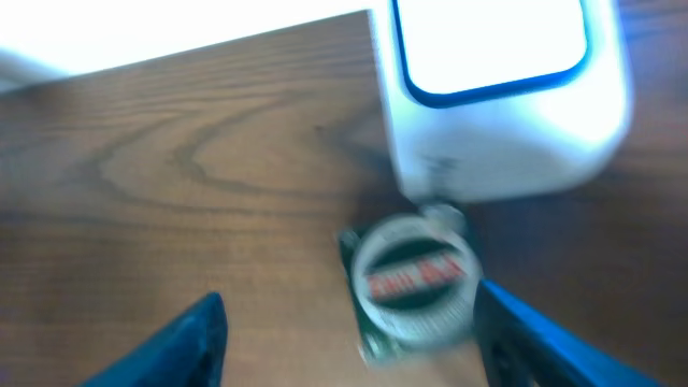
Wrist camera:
Give the along-axis distance from the fingertip plane to the green packet located at [412, 267]. Answer: around 6.3 centimeters
Is the green packet located at [412, 267] sitting left or right of the fingertips? Answer: right
